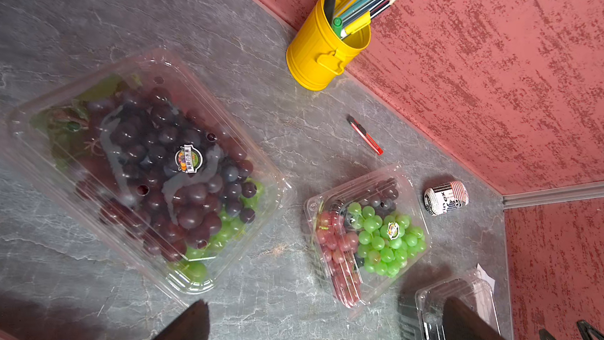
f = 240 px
(1) Determine the lateral and vertical displacement of the end effector required to align it with the dark grape box @ (130, 145) in the end effector's frame. Answer in a sentence.
Solution: Move the gripper 169 mm left and 19 mm up.
(2) What's the remaining forward stroke to the dark grape box @ (130, 145)? Tell me briefly.
Solution: Something like 131 mm.
